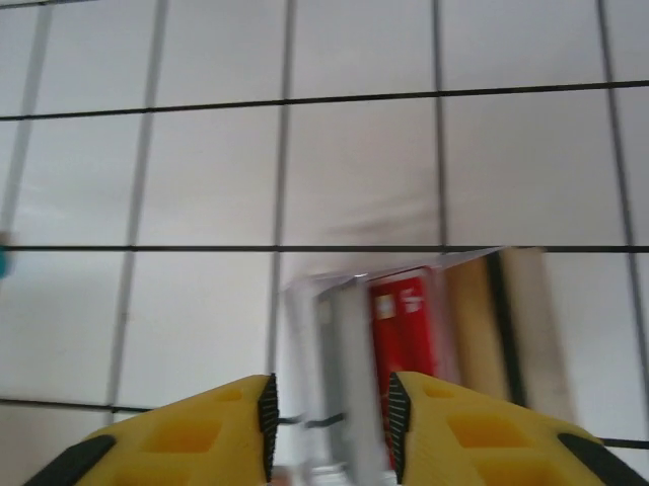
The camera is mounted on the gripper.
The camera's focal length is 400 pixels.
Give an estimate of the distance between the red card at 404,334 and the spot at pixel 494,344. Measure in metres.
0.04 metres
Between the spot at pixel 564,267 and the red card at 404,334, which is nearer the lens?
The red card at 404,334
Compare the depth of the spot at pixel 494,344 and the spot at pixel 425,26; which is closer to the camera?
The spot at pixel 494,344
